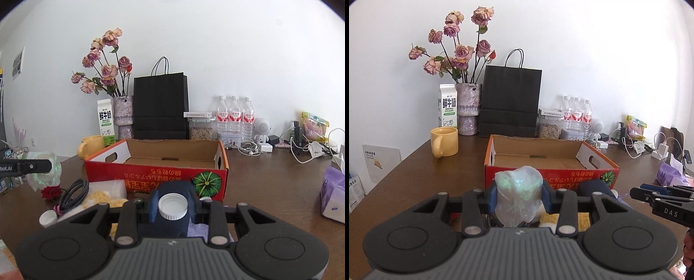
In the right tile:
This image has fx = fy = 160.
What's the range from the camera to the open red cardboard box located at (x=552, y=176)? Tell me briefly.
Looks like 32.5cm.
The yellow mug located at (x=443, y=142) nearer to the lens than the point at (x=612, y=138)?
yes
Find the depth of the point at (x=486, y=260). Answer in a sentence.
The depth is 4.2cm.
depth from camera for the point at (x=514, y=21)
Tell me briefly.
65.9cm from the camera.
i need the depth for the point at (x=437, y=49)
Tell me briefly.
Depth: 66.5cm.
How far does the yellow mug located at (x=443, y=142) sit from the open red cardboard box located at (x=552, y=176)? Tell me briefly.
roughly 34.1cm
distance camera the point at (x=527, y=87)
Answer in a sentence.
I'd estimate 67.5cm.
